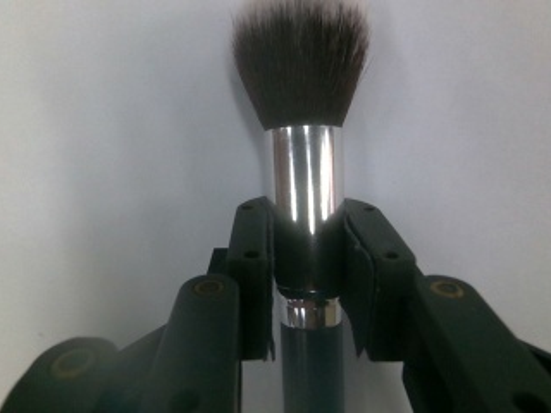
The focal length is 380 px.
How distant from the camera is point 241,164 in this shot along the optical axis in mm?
109

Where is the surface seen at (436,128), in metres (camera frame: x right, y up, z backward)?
(0.046, 0.022, -0.107)

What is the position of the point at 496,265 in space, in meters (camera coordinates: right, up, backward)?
(0.065, -0.017, -0.109)

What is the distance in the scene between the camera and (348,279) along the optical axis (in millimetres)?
79

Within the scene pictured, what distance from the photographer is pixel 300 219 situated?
0.079m

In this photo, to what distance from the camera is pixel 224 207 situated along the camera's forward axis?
4.33 inches

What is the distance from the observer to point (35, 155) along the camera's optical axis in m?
0.110

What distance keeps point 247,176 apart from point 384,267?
54mm

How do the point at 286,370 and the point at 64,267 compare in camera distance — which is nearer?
the point at 286,370

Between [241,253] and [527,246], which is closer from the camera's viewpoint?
[241,253]

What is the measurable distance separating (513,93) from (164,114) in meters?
0.100

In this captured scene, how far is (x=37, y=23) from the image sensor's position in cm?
10.8

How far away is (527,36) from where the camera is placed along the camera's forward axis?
0.106 meters

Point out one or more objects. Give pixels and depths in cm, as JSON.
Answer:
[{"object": "makeup brush", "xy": [303, 184], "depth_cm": 7.9}]

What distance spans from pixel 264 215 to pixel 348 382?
0.062 meters

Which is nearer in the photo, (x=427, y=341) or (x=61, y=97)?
(x=427, y=341)

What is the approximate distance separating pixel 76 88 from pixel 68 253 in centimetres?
4.9

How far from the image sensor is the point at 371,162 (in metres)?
0.108
